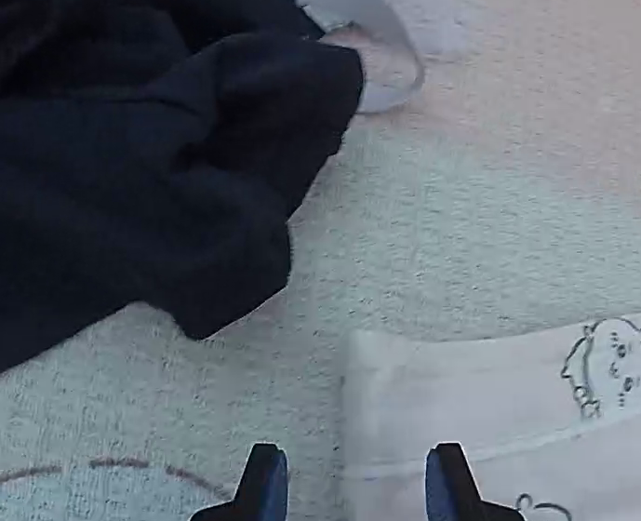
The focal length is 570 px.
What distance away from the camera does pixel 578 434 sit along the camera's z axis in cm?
15.5

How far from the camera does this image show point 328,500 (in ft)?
0.46

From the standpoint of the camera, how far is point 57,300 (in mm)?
135

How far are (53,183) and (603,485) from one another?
0.565 feet

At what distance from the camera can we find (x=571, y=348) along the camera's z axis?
164 millimetres

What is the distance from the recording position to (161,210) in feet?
0.40

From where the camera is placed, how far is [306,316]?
155 millimetres

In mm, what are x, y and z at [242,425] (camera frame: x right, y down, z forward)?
(-20, 42, 142)

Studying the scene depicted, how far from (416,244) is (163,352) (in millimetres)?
79

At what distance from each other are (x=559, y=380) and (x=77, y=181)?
14.3 cm

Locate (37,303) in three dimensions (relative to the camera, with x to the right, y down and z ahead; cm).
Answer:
(-7.2, 1.0, 13.3)

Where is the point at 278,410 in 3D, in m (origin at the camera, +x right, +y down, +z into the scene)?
(-0.011, 0.039, 0.145)

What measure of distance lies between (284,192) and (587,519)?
0.13 meters

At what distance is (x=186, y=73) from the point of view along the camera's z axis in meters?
0.12

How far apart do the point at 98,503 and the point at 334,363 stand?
0.07m

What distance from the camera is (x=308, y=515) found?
5.41 inches

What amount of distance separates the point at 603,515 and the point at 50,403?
16.2 cm

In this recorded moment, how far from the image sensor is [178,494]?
132 mm
